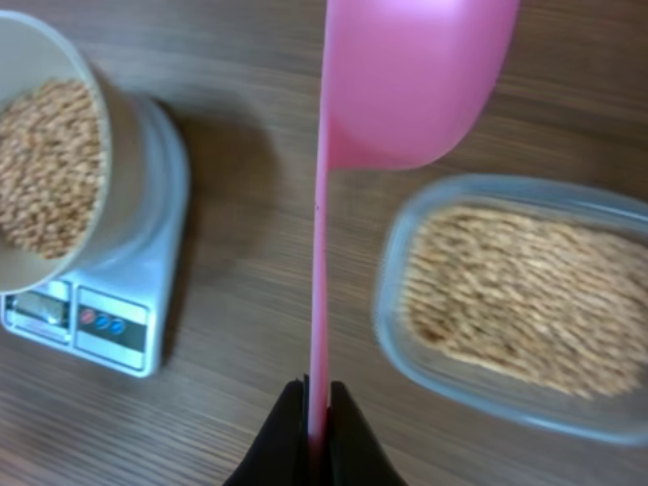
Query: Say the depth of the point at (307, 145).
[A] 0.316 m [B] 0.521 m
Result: [A]
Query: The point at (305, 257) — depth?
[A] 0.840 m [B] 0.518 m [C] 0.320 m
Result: [C]
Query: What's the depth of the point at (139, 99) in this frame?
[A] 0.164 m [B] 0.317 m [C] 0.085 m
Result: [B]
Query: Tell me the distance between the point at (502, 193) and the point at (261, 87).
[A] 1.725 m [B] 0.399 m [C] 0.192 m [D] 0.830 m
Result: [C]
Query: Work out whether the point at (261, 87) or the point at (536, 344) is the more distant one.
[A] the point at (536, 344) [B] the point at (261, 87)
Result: [B]
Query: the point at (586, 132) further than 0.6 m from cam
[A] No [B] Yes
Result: [A]
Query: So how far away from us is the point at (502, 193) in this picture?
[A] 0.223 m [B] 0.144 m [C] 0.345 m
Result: [A]
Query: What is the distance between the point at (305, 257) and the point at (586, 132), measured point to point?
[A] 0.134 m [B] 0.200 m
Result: [B]
